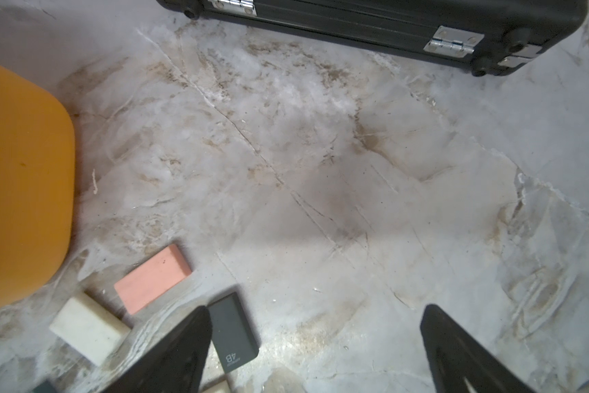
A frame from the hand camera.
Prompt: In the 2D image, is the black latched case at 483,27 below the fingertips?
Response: No.

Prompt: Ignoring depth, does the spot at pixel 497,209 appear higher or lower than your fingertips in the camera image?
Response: Higher.

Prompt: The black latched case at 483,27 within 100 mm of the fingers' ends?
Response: No.

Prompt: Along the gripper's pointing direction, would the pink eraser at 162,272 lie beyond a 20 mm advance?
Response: Yes.

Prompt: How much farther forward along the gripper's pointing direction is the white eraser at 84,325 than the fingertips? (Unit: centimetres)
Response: 3.8 cm.

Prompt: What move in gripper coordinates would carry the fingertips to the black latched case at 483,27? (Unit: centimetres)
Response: Right by 10.8 cm / up by 10.7 cm / forward by 11.8 cm.

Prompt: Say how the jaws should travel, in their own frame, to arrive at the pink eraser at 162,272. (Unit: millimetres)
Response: Left by 112 mm / down by 36 mm / forward by 58 mm.

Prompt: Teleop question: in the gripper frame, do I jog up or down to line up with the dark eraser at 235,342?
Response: Down.

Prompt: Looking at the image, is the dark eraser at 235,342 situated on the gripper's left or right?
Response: Left.

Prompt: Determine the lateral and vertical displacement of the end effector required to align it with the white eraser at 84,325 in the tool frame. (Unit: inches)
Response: Left by 6.3 in / down by 2.4 in.

